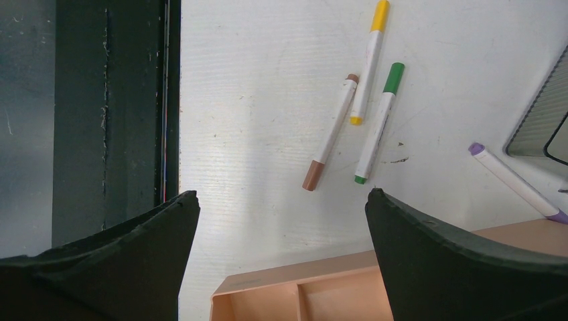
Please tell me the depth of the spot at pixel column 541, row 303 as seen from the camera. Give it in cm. approximately 5.2 cm
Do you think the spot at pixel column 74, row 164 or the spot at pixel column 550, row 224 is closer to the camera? the spot at pixel column 550, row 224
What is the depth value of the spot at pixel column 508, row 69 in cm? approximately 27.3 cm
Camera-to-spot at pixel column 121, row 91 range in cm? approximately 32.4 cm
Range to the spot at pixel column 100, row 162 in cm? approximately 32.8 cm
